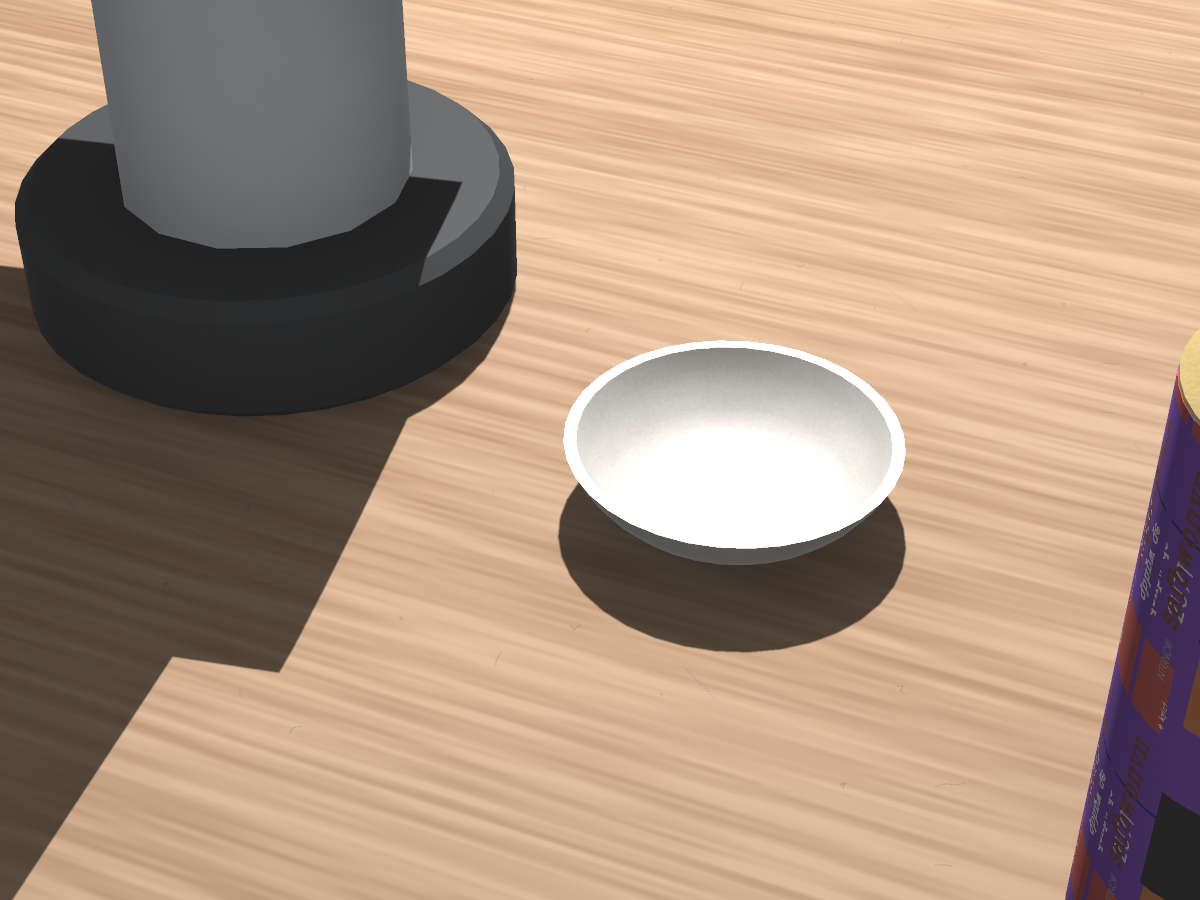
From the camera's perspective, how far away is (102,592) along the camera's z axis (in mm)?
469

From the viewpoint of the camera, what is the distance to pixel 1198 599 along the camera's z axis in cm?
31.7

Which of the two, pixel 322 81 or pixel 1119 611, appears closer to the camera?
pixel 1119 611

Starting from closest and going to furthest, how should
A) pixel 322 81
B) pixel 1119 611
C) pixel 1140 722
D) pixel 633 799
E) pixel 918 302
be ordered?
pixel 1140 722
pixel 633 799
pixel 1119 611
pixel 322 81
pixel 918 302

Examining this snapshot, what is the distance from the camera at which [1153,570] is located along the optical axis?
328mm

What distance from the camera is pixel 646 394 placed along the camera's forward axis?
1.662 feet

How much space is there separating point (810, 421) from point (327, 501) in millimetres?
119

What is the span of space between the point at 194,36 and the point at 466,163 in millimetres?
94

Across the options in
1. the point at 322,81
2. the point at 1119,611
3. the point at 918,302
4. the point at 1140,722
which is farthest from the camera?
the point at 918,302

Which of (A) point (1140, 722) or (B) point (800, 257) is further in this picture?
(B) point (800, 257)

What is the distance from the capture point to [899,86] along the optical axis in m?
0.663

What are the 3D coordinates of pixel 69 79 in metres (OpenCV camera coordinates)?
(-0.172, -0.120, 0.666)

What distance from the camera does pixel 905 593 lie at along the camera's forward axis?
18.48 inches

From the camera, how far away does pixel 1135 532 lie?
487 millimetres

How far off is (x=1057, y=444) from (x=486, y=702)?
0.166 meters

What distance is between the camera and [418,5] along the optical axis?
27.92 inches

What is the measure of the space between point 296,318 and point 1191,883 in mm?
256

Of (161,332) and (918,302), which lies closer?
(161,332)

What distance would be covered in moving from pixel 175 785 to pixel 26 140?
0.927 ft

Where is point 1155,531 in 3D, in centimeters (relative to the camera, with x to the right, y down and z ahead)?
(8.8, 1.3, 32.6)

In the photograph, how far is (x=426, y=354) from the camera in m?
0.527

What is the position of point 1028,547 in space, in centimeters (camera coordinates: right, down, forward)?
(10.0, 2.3, 48.2)

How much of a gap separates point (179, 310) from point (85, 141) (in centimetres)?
8.8
